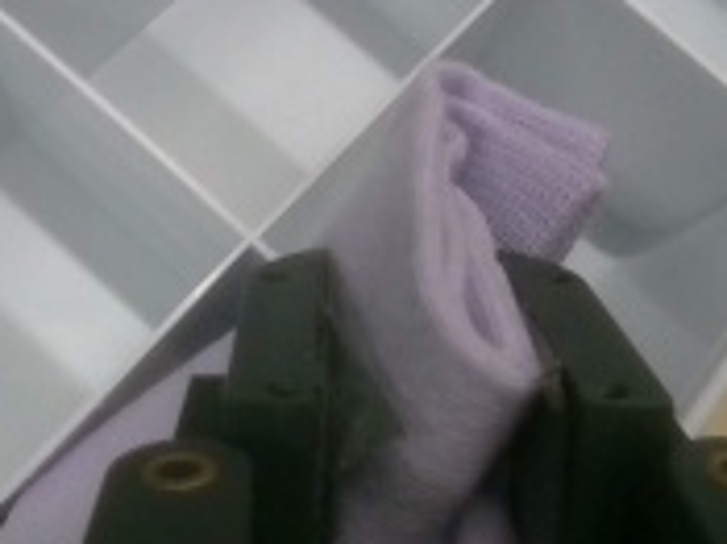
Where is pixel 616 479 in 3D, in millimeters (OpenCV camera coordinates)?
(20, 17, 73)

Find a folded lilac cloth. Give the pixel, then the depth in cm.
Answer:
(463,247), 9.0 cm

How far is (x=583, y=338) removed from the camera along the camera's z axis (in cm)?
8.3

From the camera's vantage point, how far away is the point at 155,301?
0.607 ft

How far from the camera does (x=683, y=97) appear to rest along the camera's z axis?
16.9 cm

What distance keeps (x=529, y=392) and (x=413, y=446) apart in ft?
0.037

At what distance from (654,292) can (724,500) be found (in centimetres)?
13.1

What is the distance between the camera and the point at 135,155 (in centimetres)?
14.5

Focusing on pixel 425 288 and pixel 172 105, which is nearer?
pixel 425 288

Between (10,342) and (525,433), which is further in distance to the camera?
(10,342)

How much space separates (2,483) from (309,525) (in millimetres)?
120

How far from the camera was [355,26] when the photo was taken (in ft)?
0.694

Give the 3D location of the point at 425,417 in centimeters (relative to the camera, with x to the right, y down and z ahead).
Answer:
(0.5, 1.3, 8.1)

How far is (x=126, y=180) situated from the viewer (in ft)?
0.521

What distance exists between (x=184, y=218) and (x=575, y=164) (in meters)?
0.072

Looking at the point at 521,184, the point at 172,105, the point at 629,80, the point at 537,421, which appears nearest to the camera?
the point at 537,421

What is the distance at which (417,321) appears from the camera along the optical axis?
84mm

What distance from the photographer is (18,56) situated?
14.6cm
